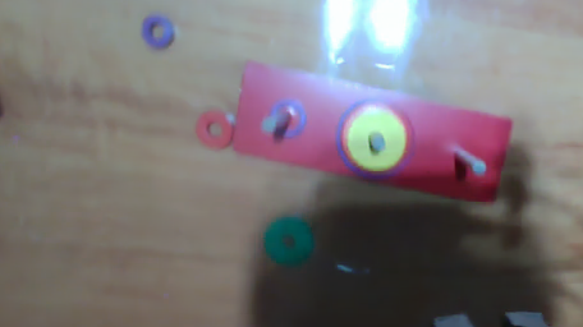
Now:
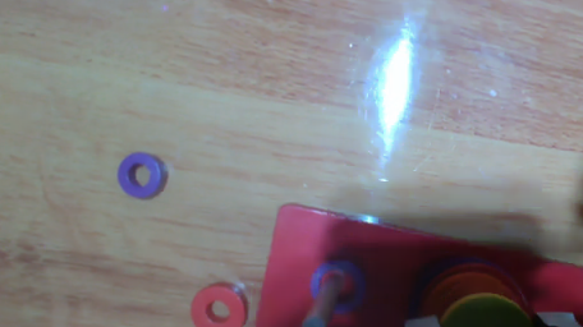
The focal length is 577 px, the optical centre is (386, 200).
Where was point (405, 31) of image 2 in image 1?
out of view
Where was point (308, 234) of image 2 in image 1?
[268, 87]
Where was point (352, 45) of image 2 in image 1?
out of view
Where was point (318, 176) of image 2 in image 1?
[275, 43]
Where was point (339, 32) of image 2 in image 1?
out of view
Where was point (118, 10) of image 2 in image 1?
out of view
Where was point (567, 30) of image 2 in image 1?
out of view
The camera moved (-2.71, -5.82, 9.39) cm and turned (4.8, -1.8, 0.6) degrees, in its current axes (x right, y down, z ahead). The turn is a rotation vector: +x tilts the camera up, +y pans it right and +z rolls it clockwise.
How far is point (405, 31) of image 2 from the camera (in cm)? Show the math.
Same point in image 1: out of view, so can't triangulate
Estimated depth ≈ 28.6 cm
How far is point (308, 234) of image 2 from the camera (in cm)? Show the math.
Same point in image 1: (268, 87)
Lens distortion: small
Corrected for the turn = (268, 87) rotated by (-4.8, 1.8, -0.6) degrees = (287, 138)
Parallax in y = 138 - 234 = -96 px
Pixels from centre = 138 - 200 = -62 px
Depth = (focal length × move down - pixels from centre × move ahead) / parallax = (577 × (-5.82) - (-62) × 9.39) / (-96) = (-3358.14 - (-582.18)) / (-96) = -2775.96 / (-96) = 28.9 cm
